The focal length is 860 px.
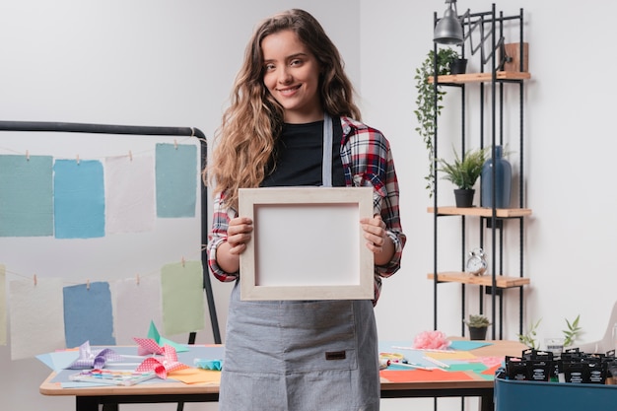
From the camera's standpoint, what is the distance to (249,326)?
1.92 meters

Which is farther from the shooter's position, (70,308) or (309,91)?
(70,308)

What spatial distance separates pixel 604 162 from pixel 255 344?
2.54 m

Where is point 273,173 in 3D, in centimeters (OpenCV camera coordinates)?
(-8, -7, 195)

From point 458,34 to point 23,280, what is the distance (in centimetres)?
227

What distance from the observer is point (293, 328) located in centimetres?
188

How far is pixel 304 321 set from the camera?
1884 mm

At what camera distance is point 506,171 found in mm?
4168

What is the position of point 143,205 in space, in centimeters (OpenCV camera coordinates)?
(-75, 0, 390)

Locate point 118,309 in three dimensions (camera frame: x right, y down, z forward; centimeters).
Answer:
(-86, 48, 390)

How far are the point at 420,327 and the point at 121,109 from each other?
204 centimetres

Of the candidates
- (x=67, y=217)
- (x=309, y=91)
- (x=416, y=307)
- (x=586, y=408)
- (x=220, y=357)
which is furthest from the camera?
(x=416, y=307)

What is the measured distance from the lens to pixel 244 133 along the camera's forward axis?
1968mm

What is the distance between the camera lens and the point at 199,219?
447 centimetres

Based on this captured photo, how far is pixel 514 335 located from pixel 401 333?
81 centimetres

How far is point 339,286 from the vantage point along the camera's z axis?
173cm

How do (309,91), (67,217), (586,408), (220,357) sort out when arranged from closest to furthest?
1. (586,408)
2. (309,91)
3. (220,357)
4. (67,217)

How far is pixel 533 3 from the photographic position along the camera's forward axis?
164 inches

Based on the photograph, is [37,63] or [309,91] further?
[37,63]

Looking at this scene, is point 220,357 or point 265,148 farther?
point 220,357

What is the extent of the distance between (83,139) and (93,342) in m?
1.01

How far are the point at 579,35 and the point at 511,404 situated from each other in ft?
9.54

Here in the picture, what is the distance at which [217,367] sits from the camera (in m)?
2.63
